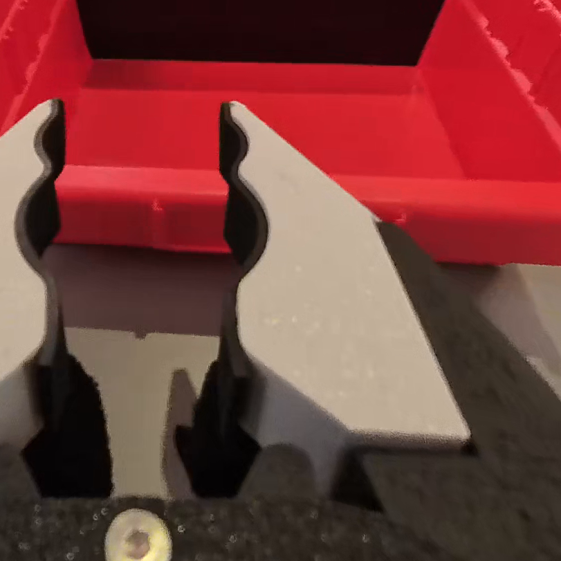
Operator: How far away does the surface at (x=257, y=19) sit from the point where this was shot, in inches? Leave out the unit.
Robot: 10.9
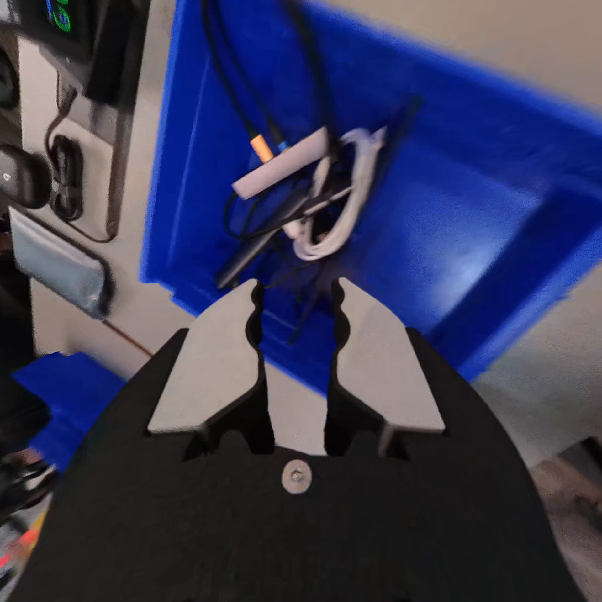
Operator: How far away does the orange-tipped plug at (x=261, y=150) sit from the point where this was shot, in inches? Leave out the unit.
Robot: 8.9
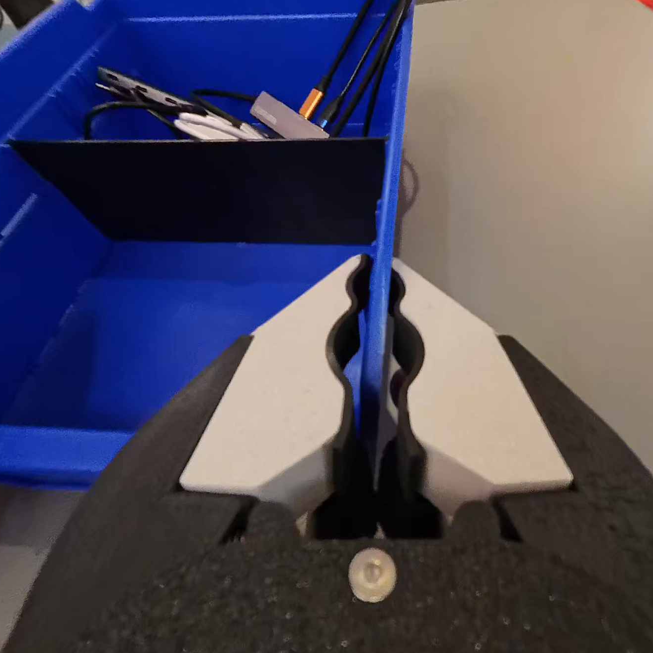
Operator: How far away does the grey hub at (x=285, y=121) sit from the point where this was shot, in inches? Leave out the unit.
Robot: 9.9
